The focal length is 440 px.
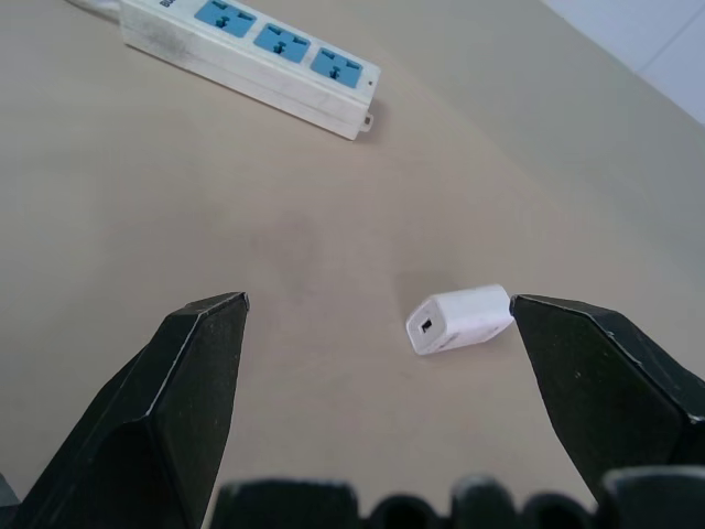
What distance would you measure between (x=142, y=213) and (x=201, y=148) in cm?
6.3

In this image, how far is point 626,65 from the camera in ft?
2.08

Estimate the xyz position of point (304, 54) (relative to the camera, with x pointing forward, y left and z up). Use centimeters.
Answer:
(30.7, 3.0, 14.8)

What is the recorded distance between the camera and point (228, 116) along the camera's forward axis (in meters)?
0.30

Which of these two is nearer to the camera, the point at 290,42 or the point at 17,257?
the point at 17,257

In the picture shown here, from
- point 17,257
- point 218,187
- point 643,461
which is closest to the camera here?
point 643,461

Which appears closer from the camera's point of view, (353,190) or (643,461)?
(643,461)

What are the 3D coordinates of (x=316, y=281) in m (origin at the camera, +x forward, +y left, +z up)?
(0.257, 0.018, -0.011)

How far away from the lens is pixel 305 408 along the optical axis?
213 millimetres

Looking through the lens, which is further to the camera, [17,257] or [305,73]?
[305,73]

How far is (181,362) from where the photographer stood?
65mm

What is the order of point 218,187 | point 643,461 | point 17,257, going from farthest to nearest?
point 218,187 > point 17,257 > point 643,461

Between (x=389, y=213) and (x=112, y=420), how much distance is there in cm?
26.7

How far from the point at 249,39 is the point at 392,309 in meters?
0.21

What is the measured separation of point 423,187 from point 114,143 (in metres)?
0.21

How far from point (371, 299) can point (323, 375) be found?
5.9cm

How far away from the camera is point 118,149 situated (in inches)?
9.99

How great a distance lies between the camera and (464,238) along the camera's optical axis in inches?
12.80

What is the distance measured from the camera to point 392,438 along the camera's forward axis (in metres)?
0.22

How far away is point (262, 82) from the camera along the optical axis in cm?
29.9

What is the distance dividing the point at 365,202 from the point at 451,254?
0.07 m

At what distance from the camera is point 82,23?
29.6 cm

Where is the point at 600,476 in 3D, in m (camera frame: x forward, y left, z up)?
(0.072, -0.042, -0.036)
